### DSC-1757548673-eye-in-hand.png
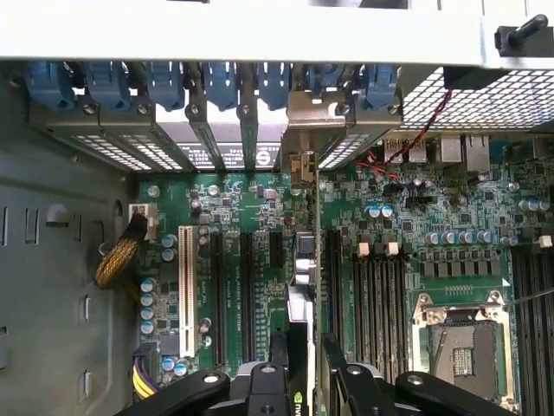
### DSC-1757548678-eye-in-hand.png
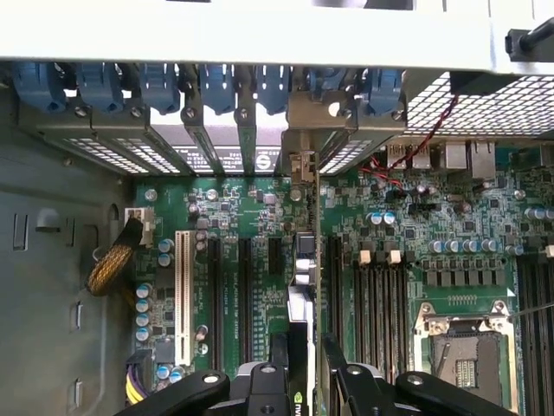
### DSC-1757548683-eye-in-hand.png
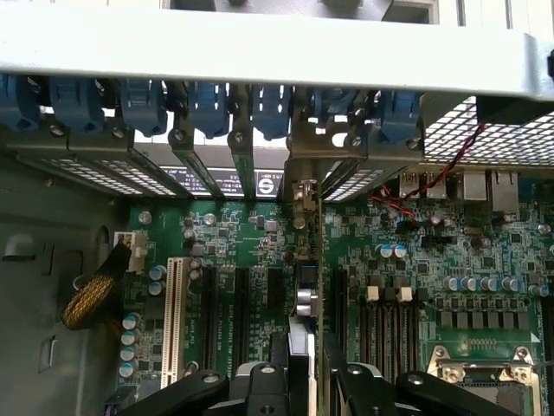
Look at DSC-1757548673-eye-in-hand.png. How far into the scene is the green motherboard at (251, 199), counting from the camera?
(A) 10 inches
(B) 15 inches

(A) 10 inches

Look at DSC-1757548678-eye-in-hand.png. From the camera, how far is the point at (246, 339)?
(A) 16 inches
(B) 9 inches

(B) 9 inches

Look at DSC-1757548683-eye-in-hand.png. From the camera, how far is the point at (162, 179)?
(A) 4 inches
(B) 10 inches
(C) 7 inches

(C) 7 inches

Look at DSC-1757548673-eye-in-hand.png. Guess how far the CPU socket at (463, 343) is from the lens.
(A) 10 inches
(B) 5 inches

(A) 10 inches

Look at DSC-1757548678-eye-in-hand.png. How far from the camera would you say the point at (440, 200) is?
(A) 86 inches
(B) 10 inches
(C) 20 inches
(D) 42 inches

(B) 10 inches

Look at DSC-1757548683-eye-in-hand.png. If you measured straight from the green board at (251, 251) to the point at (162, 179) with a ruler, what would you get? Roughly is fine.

3 inches

